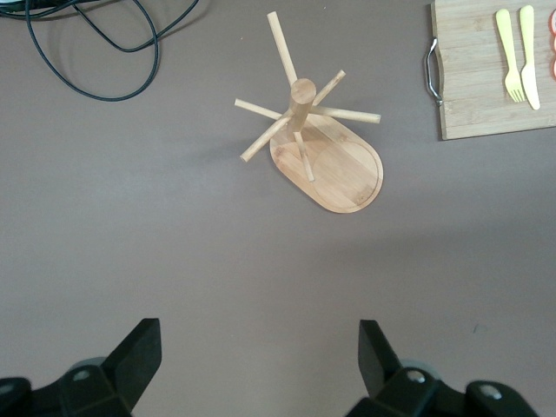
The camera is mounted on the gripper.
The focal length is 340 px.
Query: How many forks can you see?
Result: There is one fork.
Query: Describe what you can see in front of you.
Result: A wooden stand with pegs sticking out of a central post and an oval base sits on a plain grey surface. At the top right is part of a wooden board with a metal handle, holding a yellow fork and knife, and a dark cable loops across the top left. Two black gripper parts reach in from the bottom edge.
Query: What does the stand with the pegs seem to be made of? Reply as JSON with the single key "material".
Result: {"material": "wood"}
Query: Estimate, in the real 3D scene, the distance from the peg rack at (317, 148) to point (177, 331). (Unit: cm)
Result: 42.9 centimeters
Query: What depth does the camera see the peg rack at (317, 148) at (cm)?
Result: 59.8 centimeters
